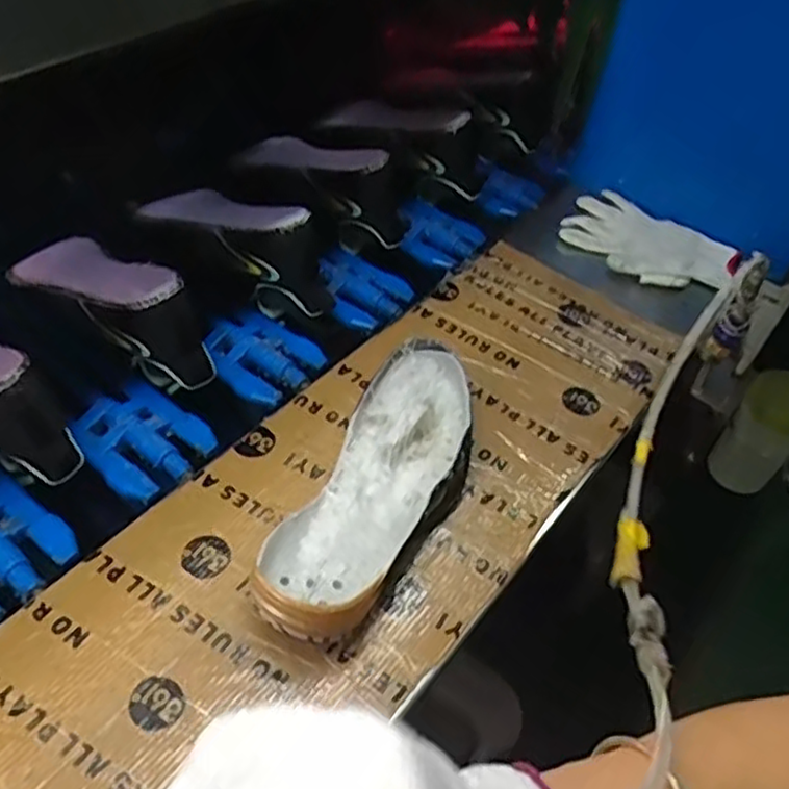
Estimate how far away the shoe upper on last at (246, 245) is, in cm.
75.2
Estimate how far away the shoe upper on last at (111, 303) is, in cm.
66.7
